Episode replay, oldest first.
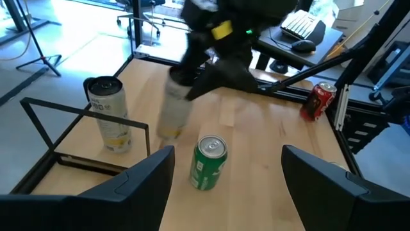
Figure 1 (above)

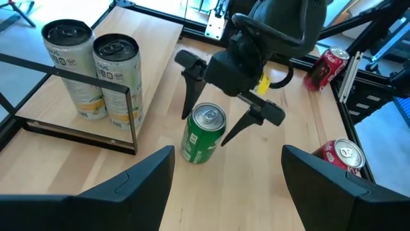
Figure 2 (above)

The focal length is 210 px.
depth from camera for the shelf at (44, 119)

13.5 inches

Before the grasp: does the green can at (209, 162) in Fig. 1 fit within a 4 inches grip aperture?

yes

